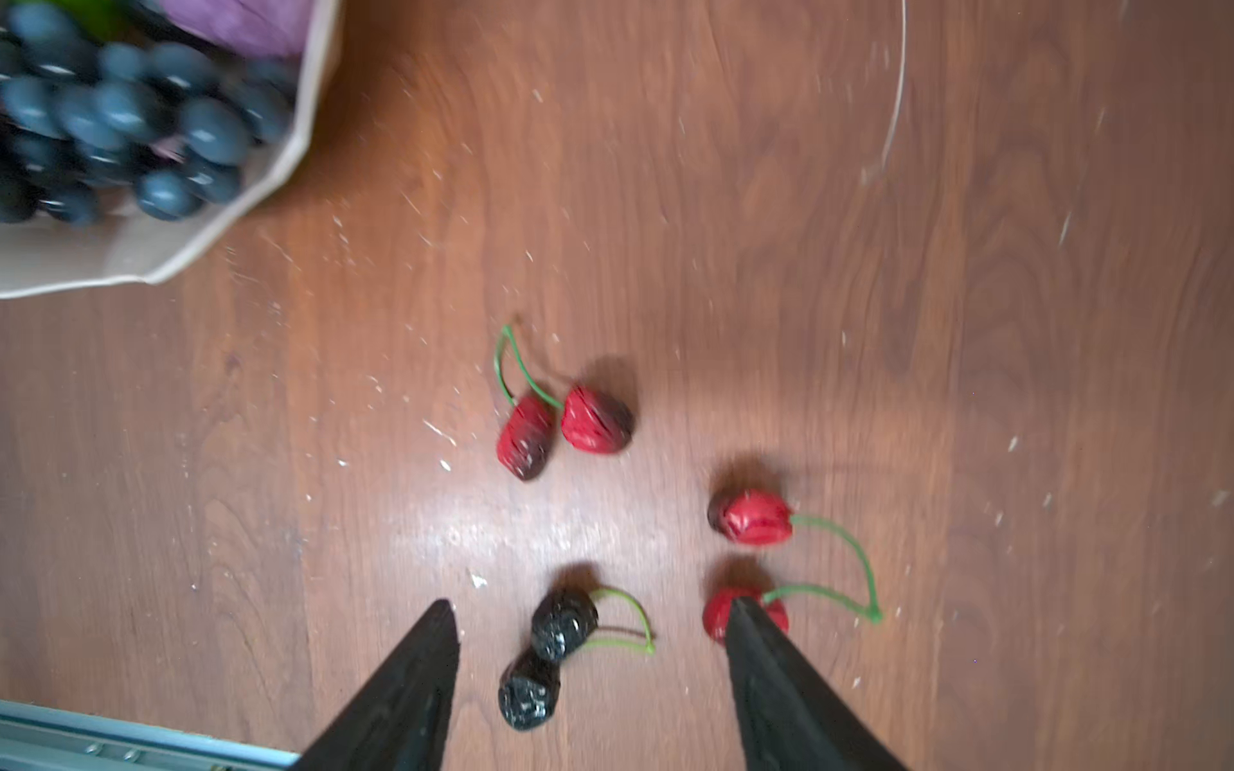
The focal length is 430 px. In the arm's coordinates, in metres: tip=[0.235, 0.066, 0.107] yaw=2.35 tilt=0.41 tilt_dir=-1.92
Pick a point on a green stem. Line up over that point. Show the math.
Green stem: pixel (508, 333)
Spot straight below the gripper: (631, 470)
Offset right in the picture ≈ -0.058 m
Offset up in the picture ≈ 0.058 m
Picture right, in the arm's axes = (cos(yaw), sin(yaw)) = (cos(2.35), sin(2.35)) = (-0.703, 0.711)
Picture up, in the arm's axes = (-sin(yaw), cos(yaw)) = (-0.711, -0.703)
Move = offset right × picture right + offset up × picture up = -0.058 × (-0.703, 0.711) + 0.058 × (-0.711, -0.703) = (0.000, -0.082) m
Goal = tip + move = (0.235, 0.066) + (0.000, -0.082) = (0.235, -0.016) m
Length of the move = √(0.000² + (-0.082)²) = 0.082 m
Lined up before moving (within 0.02 m)? 0.082 ≥ 0.02, so no
